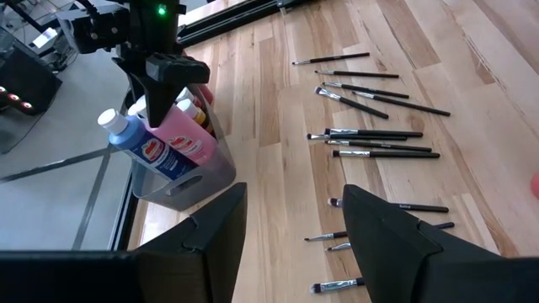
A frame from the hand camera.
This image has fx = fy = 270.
Q1. If you counted objects on each side of the photo's vertical midline, which side's count, left or right, would include the white cap at (113, 121)?
A1. left

Q2. Would tapping the blue bottle at (130, 137) from the right move it closer to the middle of the image?
A2. no

